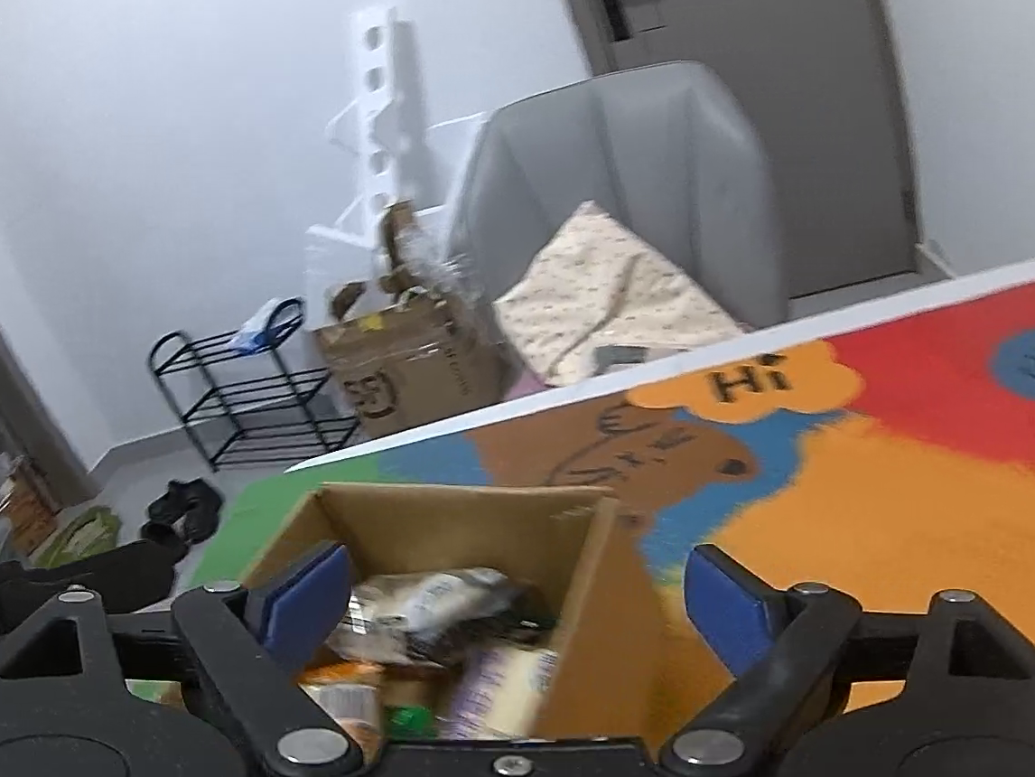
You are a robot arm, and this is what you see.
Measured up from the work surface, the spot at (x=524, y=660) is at 0.061 metres.
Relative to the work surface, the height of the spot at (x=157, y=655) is 0.217 metres.
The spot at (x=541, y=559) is 0.069 metres above the work surface.
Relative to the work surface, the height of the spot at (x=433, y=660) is 0.066 metres.
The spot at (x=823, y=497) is 0.000 metres above the work surface.
